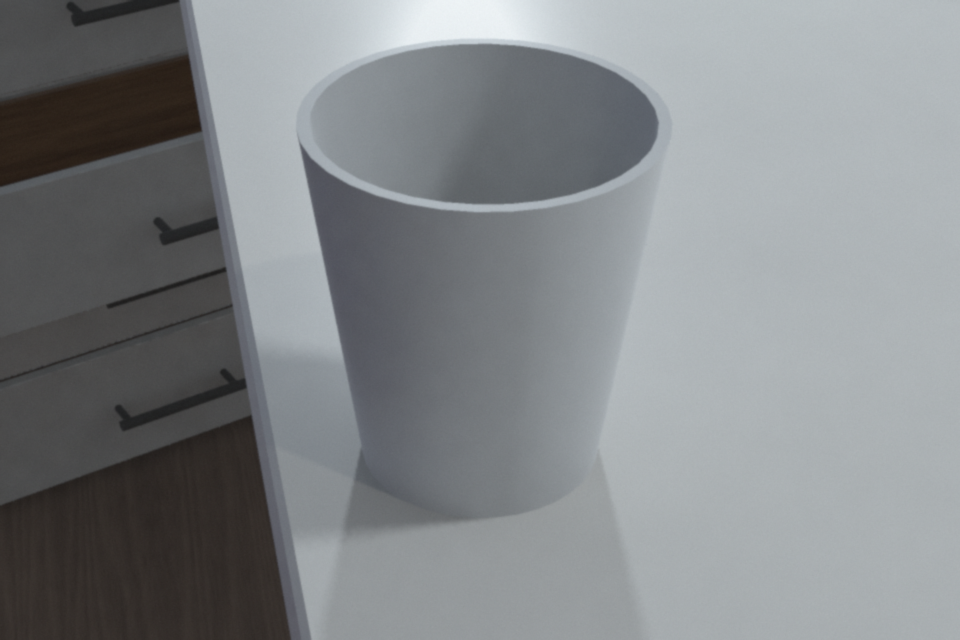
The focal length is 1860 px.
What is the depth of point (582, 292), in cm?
40.2
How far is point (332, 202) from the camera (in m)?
0.40
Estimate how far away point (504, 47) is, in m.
0.45
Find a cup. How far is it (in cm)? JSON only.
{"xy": [488, 288], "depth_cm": 39.2}
